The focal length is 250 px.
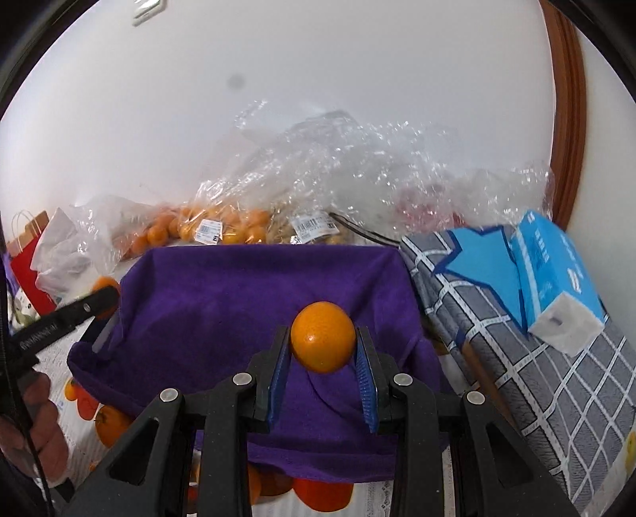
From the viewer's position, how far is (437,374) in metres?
0.14

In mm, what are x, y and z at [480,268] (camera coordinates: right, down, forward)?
(155, -2, 205)

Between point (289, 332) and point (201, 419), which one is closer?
point (201, 419)

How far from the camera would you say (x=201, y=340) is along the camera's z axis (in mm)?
203

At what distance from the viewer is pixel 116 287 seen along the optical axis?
15.7 centimetres

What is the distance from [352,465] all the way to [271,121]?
0.42 m

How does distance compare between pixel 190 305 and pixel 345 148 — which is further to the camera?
pixel 345 148

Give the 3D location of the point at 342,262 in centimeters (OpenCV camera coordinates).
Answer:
(2.0, -0.9, 25.6)

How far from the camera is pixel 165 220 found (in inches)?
14.58

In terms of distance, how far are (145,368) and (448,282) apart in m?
0.28

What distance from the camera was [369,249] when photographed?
9.85 inches

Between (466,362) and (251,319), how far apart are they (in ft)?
0.63

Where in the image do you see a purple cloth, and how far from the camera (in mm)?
(222, 302), 243 mm

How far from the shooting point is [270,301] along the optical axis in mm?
242

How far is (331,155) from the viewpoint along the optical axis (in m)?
0.33

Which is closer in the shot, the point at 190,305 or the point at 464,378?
the point at 464,378

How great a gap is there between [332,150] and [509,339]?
1.064ft

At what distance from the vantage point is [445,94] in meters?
0.28
